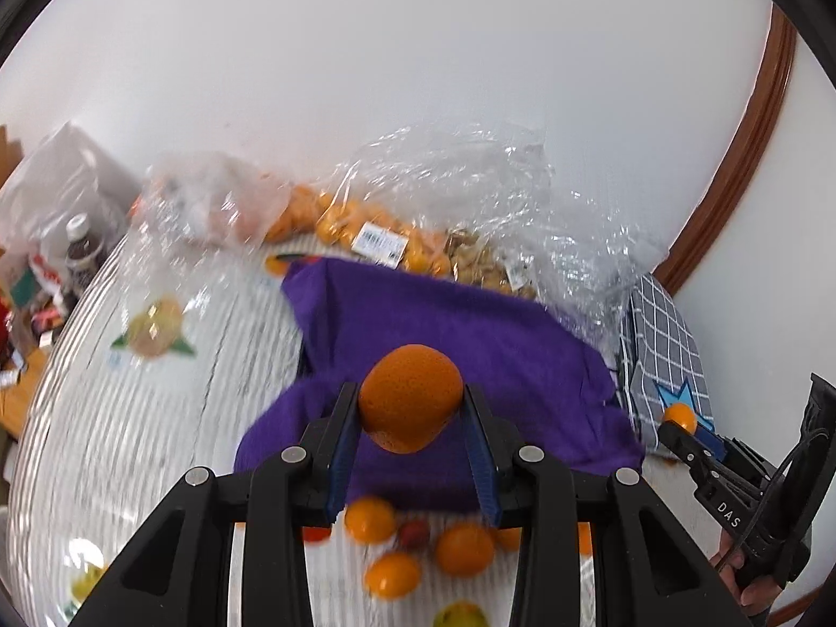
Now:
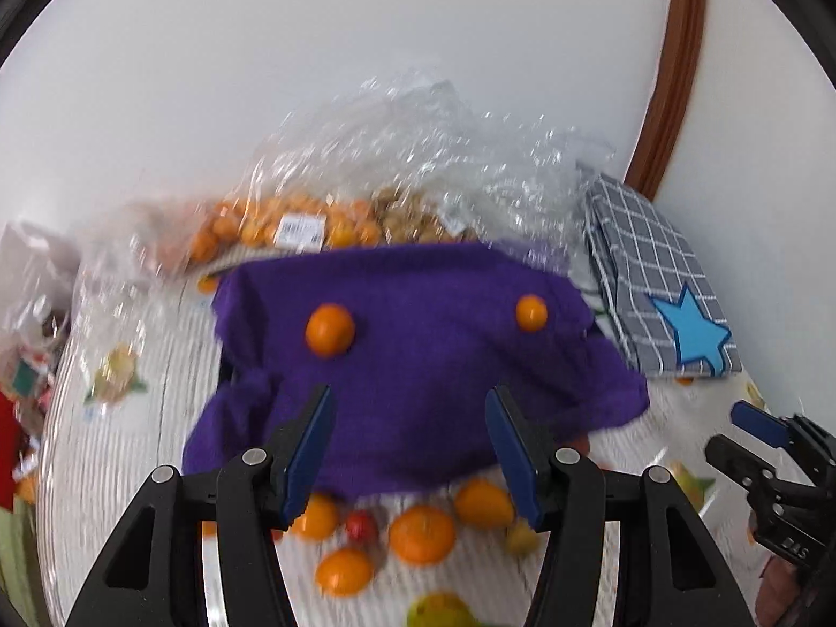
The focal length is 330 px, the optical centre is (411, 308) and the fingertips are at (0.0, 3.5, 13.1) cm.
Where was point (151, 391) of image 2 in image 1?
[199, 358]
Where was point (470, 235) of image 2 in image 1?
[525, 293]
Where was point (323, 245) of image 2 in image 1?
[399, 264]
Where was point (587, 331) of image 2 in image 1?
[607, 402]
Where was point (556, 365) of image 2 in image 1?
[579, 424]
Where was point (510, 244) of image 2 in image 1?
[561, 311]
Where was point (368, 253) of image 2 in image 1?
[437, 284]
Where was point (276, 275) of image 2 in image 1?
[357, 280]
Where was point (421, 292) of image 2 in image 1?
[481, 333]
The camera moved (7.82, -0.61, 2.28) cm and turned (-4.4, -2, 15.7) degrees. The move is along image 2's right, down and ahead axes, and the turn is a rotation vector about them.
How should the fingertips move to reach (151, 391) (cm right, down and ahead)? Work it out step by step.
Match in image 1: (199, 358)
Lens distortion: too large to triangulate
Estimated depth ≈ 21.9 cm
Right of the camera ≈ -23.2 cm
Down from the camera ≈ 7.5 cm
Offset = (right, down, depth) − fingertips = (-23.2, 7.5, 21.9) − (0.0, 3.5, 13.1) = (-23.2, 4.0, 8.8) cm
Would the fingertips close on that exact spot? no
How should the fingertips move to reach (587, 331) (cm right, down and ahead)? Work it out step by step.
Match in image 1: (607, 402)
Lens distortion: too large to triangulate
Estimated depth ≈ 28.8 cm
Right of the camera ≈ 17.2 cm
Down from the camera ≈ 2.3 cm
Offset = (right, down, depth) − fingertips = (17.2, 2.3, 28.8) − (0.0, 3.5, 13.1) = (17.2, -1.2, 15.7) cm
Would the fingertips close on that exact spot? no
